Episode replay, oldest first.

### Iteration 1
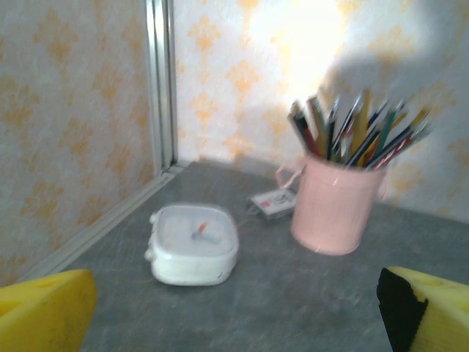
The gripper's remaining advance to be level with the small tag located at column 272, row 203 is 295 mm.
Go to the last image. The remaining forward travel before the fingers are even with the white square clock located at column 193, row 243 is 171 mm.

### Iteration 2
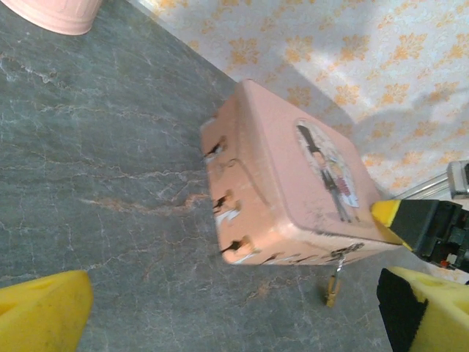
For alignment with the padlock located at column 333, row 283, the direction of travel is right.
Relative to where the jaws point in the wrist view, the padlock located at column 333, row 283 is 205 mm down.

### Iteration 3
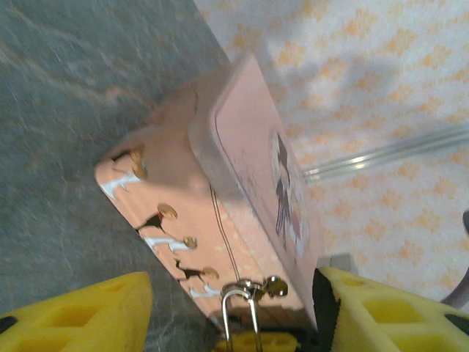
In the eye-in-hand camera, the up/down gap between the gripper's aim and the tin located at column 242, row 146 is 12 mm up.
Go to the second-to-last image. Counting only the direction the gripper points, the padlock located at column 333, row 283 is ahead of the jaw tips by 198 mm.
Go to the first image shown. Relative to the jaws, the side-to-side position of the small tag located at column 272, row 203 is 55 mm right.
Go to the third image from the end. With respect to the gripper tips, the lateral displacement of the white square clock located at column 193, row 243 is 43 mm left.
